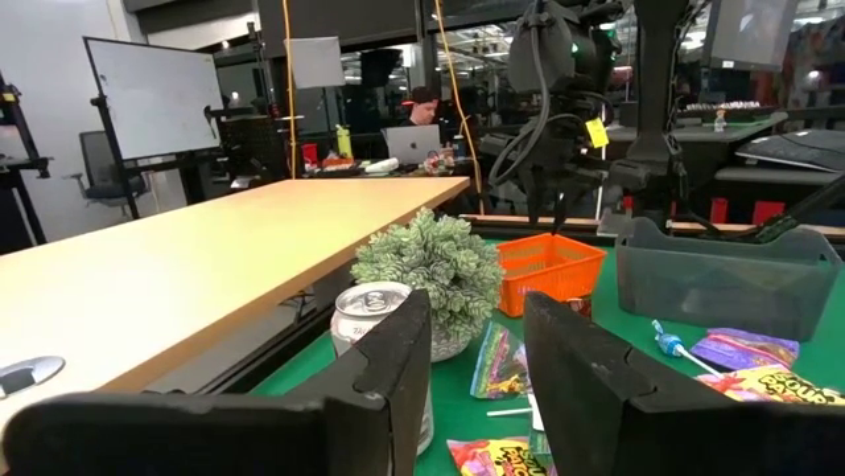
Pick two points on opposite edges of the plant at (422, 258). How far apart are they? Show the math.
Real size ≈ 13.1 cm
Endpoints: (381, 233), (497, 303)
Size in the image = √((497 − 381)² + (303 − 233)²) = 135 px
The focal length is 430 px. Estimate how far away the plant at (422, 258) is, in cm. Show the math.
Depth = focal length × real size / size in the image = 430 × 13.1 / 135 = 41.7 cm
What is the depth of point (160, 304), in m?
0.583
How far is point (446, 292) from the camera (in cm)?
37.0
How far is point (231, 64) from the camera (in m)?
3.616
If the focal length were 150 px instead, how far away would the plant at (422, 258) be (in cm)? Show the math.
Depth = focal length × real size / size in the image = 150 × 13.1 / 135 = 14.6 cm
